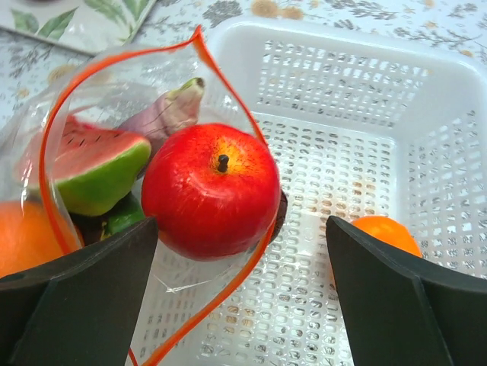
compared to the white basket @ (x=370, y=120), the orange ball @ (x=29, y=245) is more to the left in this shot.
Relative to the red apple, the gripper is on the right.
Compared with the watermelon slice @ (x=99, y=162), the red apple sits to the right in the photo.
With the watermelon slice as reference, camera depth of the white basket @ (x=370, y=120): farther.
the orange ball is the destination; in depth from the camera, the white basket @ (x=370, y=120) goes closer
Along the image's vertical axis, the white basket @ (x=370, y=120) is displaced from the orange ball in this direction: up.
